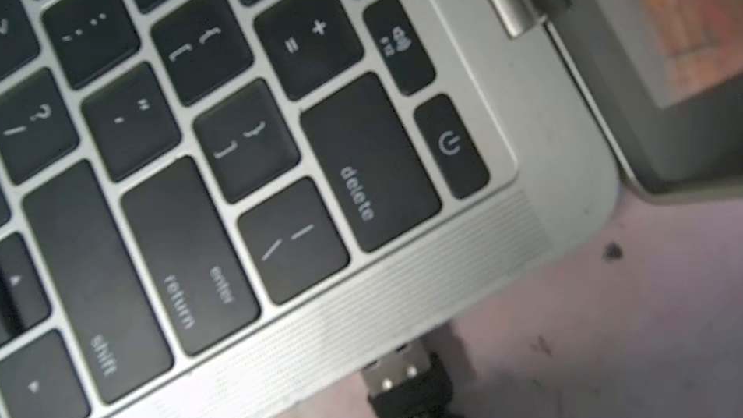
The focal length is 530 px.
the wireless mouse receiver seen at (408, 381) width: 0.015 meters
camera range to the wireless mouse receiver seen at (408, 381): 0.096 meters
